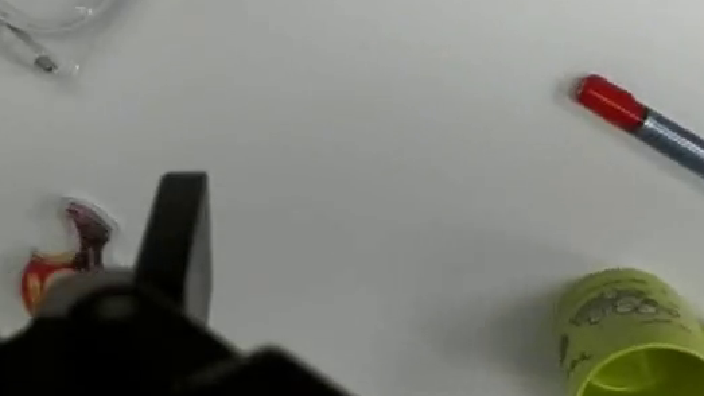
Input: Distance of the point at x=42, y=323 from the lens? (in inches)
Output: around 4.7 inches
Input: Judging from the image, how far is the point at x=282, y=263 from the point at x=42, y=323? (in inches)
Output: around 20.4 inches
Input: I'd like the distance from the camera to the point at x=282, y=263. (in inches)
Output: around 25.1 inches
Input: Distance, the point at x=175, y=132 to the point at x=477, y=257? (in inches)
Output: around 8.0 inches
